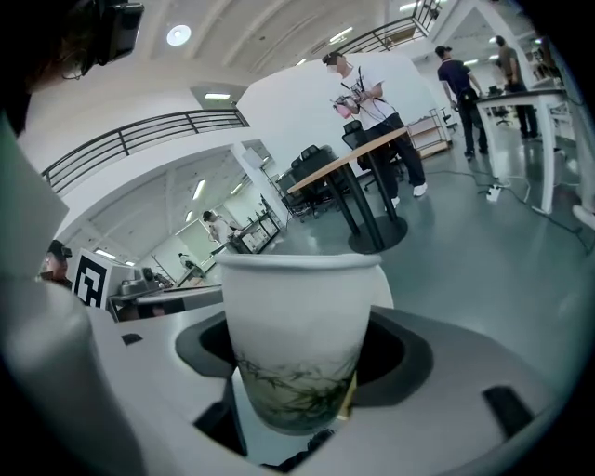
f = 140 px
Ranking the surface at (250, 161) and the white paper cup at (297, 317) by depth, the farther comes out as the surface at (250, 161).
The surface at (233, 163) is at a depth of 4.21 m.
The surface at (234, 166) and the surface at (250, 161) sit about 2.96 m from each other.
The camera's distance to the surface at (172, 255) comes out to 5.73 m.
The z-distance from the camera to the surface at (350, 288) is 0.07 m.
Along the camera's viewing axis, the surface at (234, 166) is 4.58 m out.
